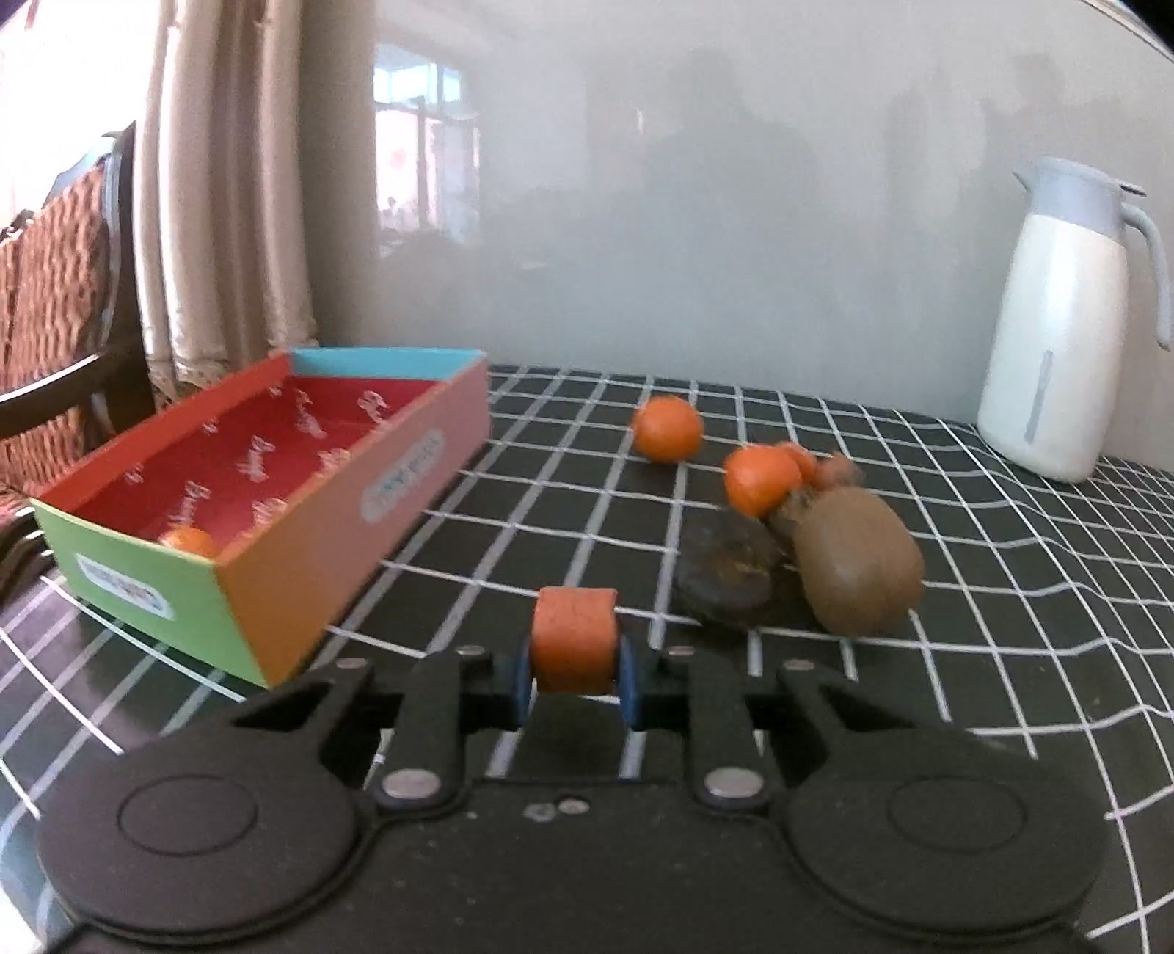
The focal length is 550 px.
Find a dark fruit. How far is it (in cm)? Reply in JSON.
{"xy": [726, 569], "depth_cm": 19.6}
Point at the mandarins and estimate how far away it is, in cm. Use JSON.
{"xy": [666, 430], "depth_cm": 30.6}
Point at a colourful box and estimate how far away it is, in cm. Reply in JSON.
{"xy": [293, 587], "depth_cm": 16.5}
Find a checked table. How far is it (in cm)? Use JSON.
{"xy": [990, 646], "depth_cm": 18.1}
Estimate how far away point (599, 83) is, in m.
0.380
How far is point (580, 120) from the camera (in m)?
0.402
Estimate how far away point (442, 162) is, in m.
0.447
